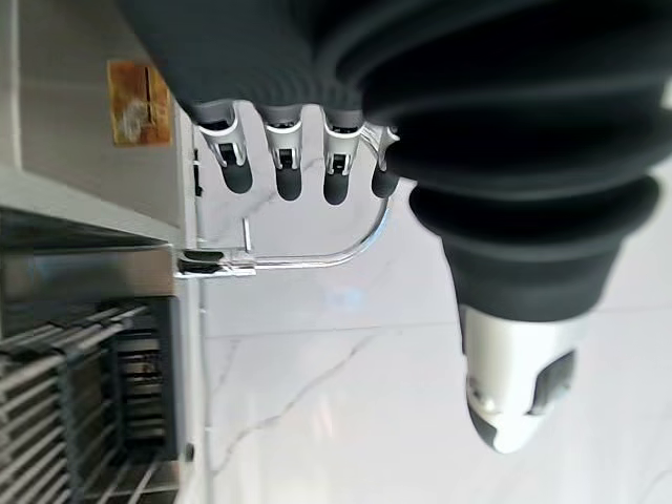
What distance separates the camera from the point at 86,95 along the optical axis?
42.1 cm

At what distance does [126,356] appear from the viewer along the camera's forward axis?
0.39 metres

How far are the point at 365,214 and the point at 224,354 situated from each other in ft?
1.18

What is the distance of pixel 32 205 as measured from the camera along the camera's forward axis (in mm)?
176

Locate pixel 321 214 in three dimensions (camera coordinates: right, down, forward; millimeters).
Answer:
(-39, -101, 599)

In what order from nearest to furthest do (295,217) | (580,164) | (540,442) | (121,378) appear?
(580,164) → (121,378) → (295,217) → (540,442)

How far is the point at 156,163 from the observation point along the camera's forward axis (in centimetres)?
44.3

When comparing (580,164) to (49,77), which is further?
(49,77)

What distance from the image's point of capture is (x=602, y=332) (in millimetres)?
708

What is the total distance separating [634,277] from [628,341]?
0.14m

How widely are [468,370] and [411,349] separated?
0.57m

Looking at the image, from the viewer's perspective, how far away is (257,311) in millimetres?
580

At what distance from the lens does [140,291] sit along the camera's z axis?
0.39 meters

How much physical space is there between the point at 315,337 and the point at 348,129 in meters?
0.51

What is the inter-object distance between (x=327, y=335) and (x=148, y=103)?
0.45 meters

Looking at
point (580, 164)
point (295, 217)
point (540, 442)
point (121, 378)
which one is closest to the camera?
point (580, 164)

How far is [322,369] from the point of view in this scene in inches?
23.85

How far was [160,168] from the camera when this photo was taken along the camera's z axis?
17.47 inches

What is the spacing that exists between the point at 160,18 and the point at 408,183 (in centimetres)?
60.2

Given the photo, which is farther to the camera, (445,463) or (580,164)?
(445,463)

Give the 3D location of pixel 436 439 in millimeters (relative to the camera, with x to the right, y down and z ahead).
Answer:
(187, 341, 651)

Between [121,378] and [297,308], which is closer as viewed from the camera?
[121,378]

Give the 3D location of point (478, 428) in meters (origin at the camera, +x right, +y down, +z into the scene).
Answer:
(0.047, 0.055, 0.112)
